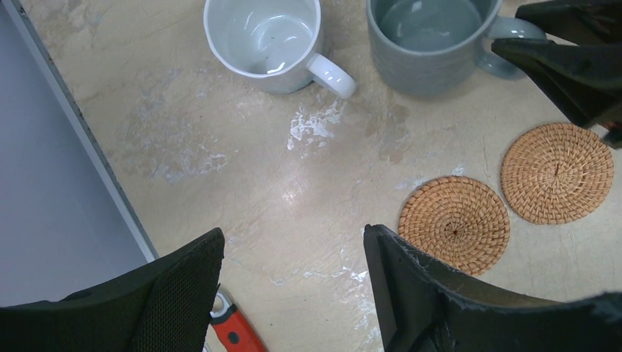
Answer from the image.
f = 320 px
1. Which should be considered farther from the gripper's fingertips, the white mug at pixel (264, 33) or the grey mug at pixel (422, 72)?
The white mug.
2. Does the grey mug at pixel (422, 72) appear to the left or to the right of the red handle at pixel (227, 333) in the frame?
Right.
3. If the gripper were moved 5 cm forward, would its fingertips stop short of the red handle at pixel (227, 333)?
No.
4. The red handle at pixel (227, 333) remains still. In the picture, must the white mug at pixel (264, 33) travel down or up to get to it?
Down.
